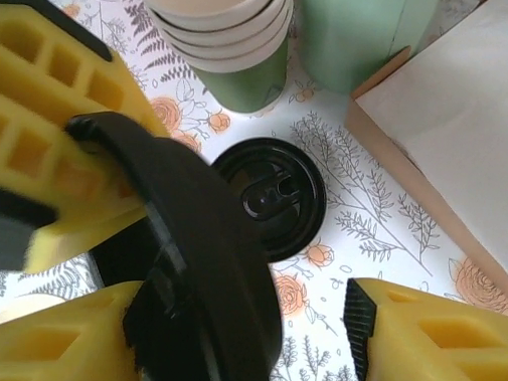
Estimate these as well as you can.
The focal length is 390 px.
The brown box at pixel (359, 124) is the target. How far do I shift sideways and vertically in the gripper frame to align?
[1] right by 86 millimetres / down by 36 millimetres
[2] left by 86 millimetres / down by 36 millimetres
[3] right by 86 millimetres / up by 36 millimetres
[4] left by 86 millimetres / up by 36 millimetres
1
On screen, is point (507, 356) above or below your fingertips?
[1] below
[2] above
1
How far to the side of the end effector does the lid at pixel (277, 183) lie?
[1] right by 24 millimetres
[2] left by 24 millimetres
1
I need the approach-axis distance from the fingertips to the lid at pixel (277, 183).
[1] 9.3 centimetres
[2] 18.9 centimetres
2
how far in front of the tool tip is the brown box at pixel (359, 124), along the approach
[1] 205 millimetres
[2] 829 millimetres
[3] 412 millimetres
1
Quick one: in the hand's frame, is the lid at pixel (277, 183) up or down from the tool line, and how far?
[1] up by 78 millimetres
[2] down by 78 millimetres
2
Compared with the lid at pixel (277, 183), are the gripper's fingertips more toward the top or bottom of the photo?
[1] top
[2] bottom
2
